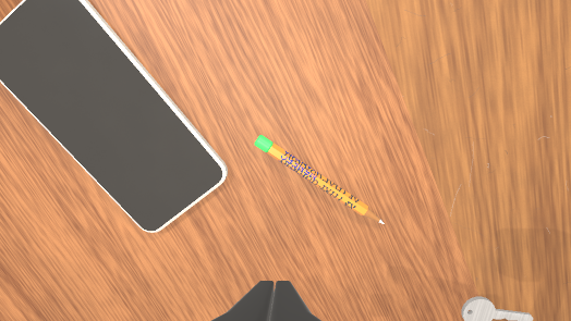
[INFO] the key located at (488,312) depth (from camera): 0.249 m
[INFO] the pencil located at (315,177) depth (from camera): 0.229 m
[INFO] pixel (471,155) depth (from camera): 0.228 m
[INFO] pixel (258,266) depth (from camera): 0.254 m
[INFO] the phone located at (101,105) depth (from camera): 0.226 m
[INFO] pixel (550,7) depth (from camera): 0.205 m
